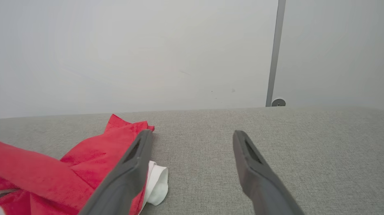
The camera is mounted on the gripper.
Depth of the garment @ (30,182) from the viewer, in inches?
About 6.5 inches

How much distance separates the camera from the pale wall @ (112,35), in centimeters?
About 53.5 centimeters

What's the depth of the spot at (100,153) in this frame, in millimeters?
About 218 millimeters

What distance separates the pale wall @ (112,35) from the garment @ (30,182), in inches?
About 18.0 inches

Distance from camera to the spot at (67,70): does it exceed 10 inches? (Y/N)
Y

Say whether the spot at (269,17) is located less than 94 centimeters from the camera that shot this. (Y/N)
Y

